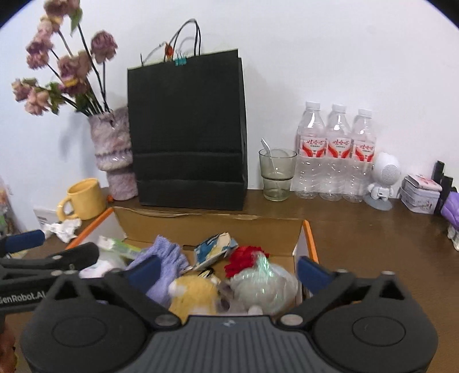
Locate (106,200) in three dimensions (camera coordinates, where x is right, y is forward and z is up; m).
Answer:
(-0.350, 0.531, 0.016)

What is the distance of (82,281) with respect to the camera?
0.221 feet

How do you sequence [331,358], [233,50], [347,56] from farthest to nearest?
1. [347,56]
2. [233,50]
3. [331,358]

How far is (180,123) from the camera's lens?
39.9 cm

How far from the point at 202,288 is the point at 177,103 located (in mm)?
344

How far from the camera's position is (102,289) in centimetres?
7.0

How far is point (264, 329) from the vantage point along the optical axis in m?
0.052

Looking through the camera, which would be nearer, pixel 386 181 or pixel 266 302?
pixel 266 302

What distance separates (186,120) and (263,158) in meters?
0.182

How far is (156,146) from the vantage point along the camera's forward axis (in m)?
0.430

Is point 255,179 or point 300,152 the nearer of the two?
point 300,152

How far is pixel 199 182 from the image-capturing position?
0.450 m

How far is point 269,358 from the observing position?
0.041 m

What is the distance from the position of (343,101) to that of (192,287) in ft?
1.606

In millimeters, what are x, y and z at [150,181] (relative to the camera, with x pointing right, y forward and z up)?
(-185, 468, 57)

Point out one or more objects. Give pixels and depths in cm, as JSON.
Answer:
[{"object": "yellow plush toy", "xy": [194, 295], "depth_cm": 20.6}, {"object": "red flower", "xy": [244, 258], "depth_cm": 26.3}, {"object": "brown bench", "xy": [358, 229], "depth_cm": 37.6}]

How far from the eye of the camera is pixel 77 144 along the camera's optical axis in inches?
23.64

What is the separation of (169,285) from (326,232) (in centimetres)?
29.7
